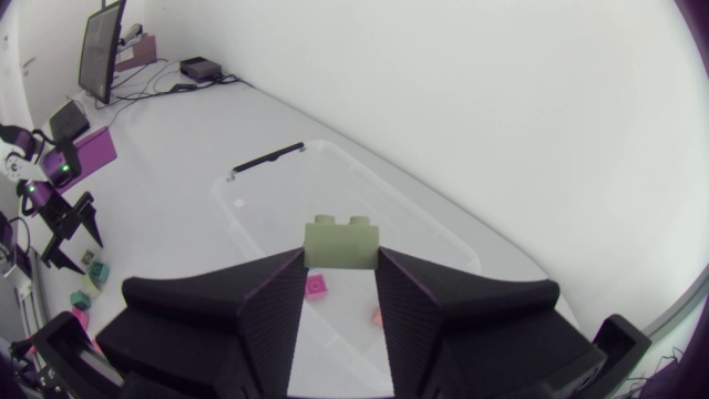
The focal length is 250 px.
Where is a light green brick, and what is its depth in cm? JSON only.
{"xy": [340, 241], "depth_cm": 10.2}
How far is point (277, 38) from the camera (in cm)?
70.6
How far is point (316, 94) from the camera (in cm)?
72.8
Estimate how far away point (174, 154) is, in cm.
52.4
